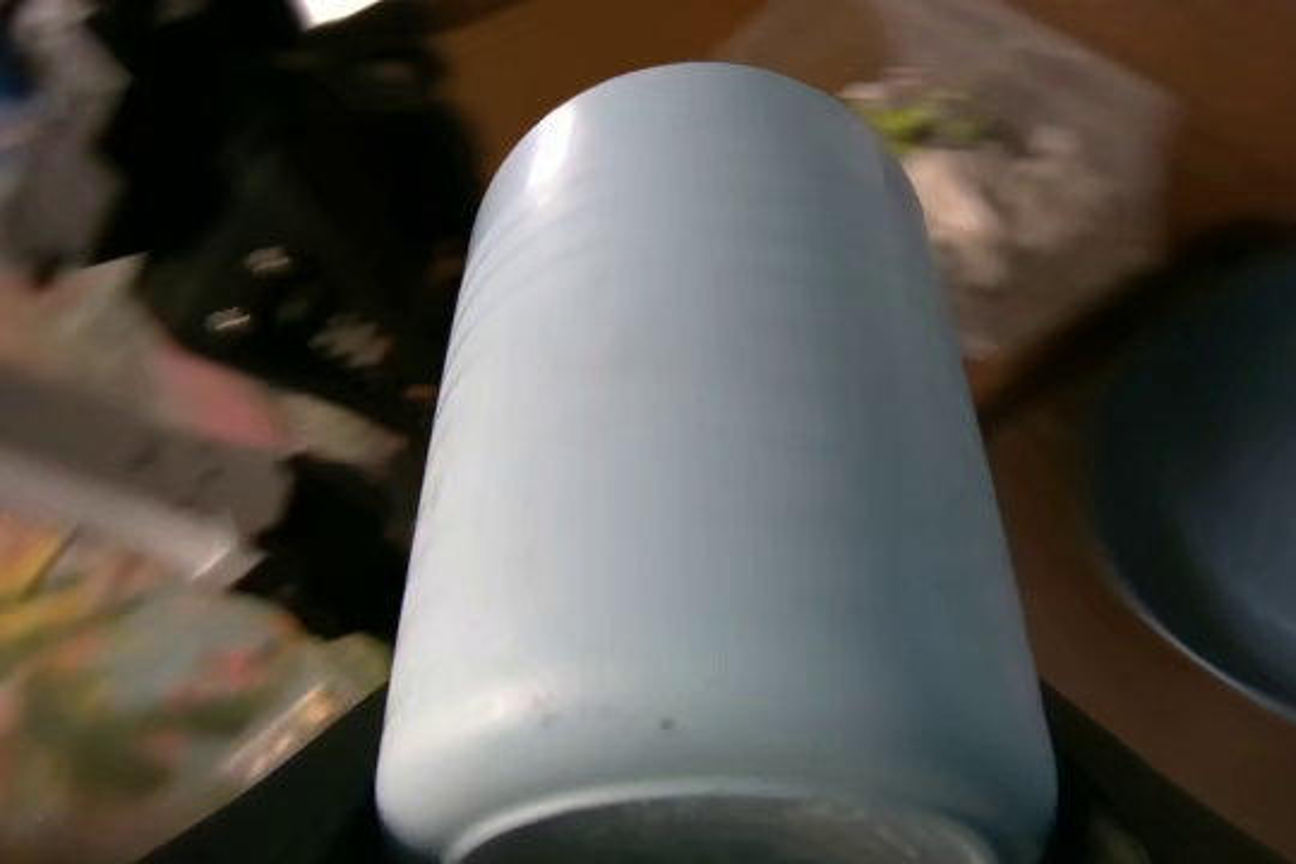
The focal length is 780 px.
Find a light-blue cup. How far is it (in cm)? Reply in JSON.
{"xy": [716, 663], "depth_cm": 6.4}
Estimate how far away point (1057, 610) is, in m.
0.343
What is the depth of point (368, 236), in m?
0.171
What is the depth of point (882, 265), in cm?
9.6
